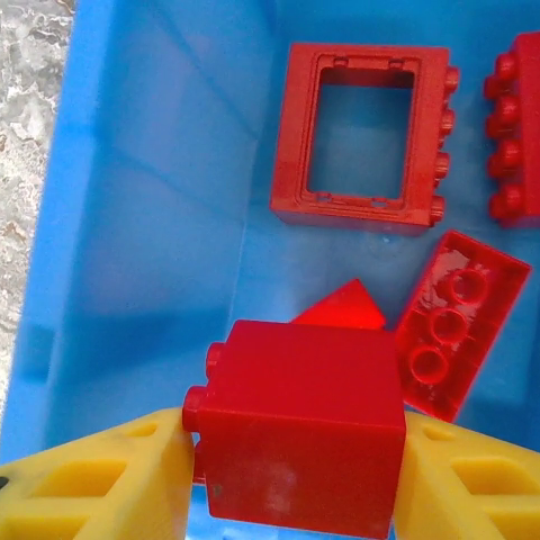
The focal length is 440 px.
Passing an item from the spot of the red square brick at 300,432 to the spot of the upturned red brick at 460,321, which image direction does it move: left or right? Answer: right
Looking at a see-through print of this image from the printed side, is the red square brick at 300,432 to the left or right of the upturned red brick at 460,321? Answer: left
In a depth map coloured red for near and blue for far, would the upturned red brick at 460,321 be bluer than the red square brick at 300,432? Answer: yes
